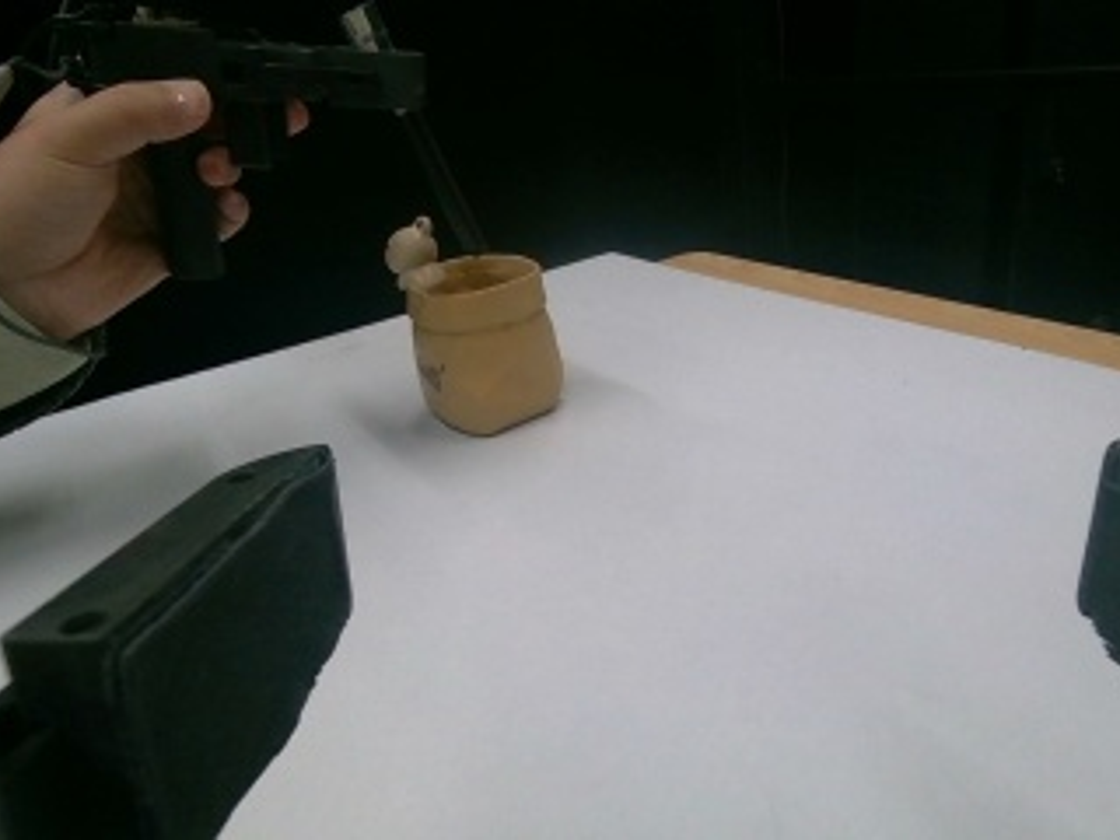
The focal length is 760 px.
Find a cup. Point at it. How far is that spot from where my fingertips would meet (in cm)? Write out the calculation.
Where the fingertips would meet: pixel (702, 478), depth: about 11.2 cm
Cup: pixel (488, 348), depth: about 38.0 cm
Ahead = object depth - fingertip depth = 38.0 - 11.2 = 26.8 cm
Right of the fingertips: about -8.5 cm
Down from the fingertips: about -4.5 cm
Distance = sqrt(ahead^2 + right^2 + down^2) = sqrt(26.8^2 + (-8.5)^2 + (-4.5)^2) = 28.5 cm
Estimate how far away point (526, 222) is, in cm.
123.8
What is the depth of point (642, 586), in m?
0.278
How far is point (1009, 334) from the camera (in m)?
0.490
